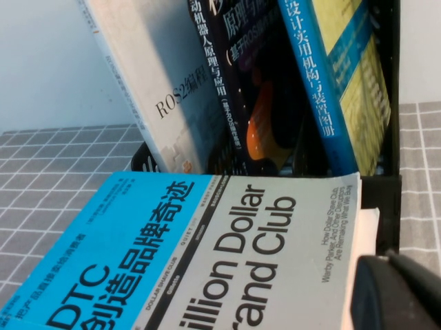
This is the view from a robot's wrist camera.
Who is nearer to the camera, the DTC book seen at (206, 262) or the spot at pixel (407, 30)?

the DTC book seen at (206, 262)

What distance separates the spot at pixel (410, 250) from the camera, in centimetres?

38.1 centimetres

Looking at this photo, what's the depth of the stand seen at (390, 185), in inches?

12.9 inches

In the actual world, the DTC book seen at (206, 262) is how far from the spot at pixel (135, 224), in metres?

0.078 metres

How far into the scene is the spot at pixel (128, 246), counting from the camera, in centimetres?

32.3 centimetres

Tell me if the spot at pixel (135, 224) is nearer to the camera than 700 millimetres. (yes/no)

yes

